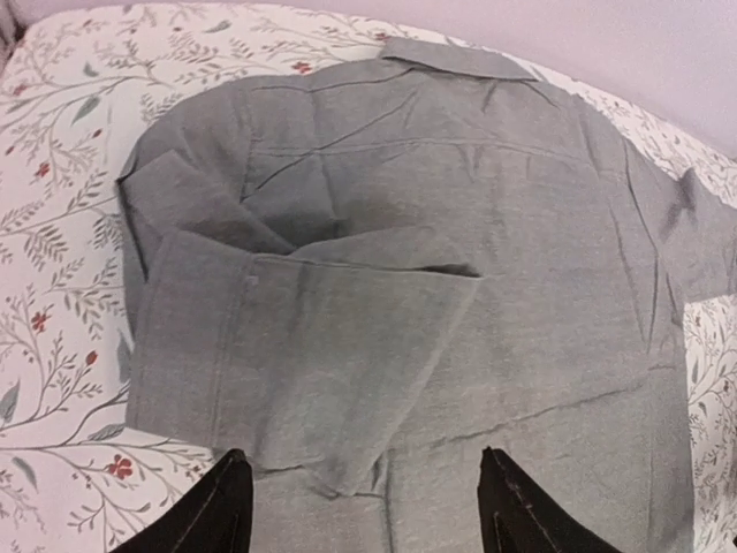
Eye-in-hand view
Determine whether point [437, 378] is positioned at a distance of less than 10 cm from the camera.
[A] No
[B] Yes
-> [A]
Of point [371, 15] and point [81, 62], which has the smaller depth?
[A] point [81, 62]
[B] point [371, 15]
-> [A]
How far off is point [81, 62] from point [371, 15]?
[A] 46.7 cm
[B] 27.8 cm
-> [B]
